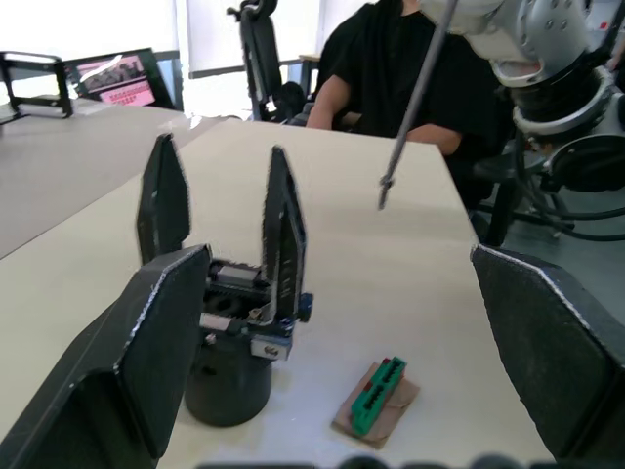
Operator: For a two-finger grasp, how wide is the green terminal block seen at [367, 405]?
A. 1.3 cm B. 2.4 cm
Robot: A
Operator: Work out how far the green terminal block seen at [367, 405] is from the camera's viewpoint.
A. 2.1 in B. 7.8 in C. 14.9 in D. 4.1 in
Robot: B
